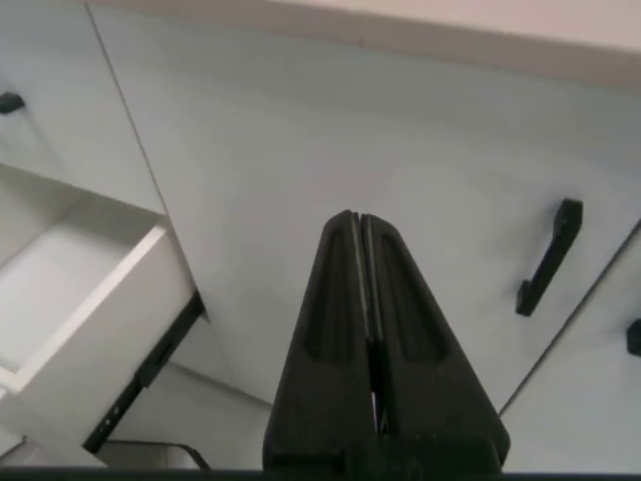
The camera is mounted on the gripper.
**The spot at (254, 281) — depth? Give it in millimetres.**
Depth: 468 millimetres.

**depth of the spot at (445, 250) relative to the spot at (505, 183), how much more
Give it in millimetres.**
It's 61 millimetres farther away.

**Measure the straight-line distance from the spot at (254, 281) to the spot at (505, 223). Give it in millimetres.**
About 271 millimetres.

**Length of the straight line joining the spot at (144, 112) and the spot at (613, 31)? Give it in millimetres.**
I get 311 millimetres.

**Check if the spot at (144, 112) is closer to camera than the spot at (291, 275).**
Yes.

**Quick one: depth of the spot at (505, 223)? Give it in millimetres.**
Close to 286 millimetres.

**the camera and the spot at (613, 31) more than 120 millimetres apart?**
Yes.

